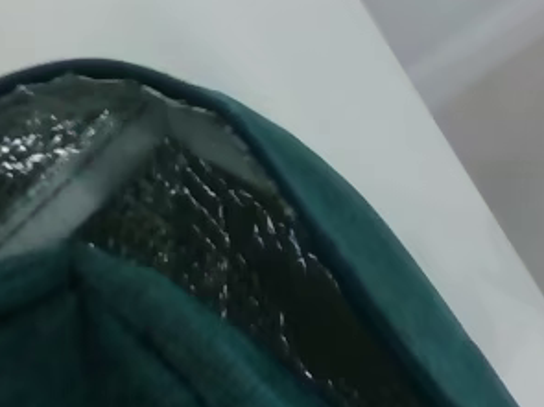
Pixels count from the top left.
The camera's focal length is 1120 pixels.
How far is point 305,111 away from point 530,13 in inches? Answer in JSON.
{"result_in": 34.3}

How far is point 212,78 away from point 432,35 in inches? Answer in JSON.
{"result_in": 29.0}

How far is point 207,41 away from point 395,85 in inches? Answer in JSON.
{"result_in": 10.1}

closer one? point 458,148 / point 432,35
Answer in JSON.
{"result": "point 432,35"}

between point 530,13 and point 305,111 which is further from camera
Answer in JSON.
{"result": "point 530,13"}

